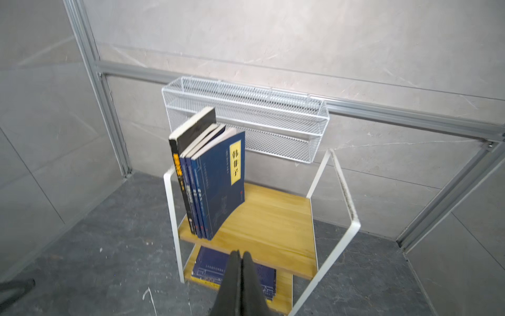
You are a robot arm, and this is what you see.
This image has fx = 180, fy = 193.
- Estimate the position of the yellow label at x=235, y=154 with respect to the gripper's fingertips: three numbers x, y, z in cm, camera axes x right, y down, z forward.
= (-1.5, -5.8, 26.1)
